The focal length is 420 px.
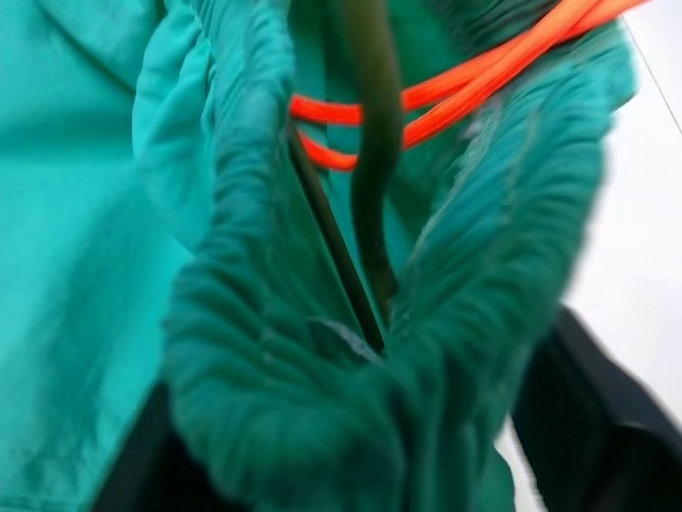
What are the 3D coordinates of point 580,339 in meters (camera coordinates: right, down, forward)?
(0.040, 0.014, 0.069)

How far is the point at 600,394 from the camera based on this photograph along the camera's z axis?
0.06 m

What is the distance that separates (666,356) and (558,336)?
0.15 metres

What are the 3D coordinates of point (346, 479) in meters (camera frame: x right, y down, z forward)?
(0.001, 0.033, 0.062)

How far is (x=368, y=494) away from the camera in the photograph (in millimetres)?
63

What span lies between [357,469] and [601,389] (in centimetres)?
3.9

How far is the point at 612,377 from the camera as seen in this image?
6.5cm

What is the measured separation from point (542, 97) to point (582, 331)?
0.04m

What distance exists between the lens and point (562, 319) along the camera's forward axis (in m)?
0.07

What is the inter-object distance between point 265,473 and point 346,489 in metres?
0.01

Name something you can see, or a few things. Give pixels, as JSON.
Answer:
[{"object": "orange cord", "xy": [448, 100]}]

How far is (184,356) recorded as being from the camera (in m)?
0.07

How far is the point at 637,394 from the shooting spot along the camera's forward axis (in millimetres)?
63

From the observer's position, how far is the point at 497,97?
8.7 cm

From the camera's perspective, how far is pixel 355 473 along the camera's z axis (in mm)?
63
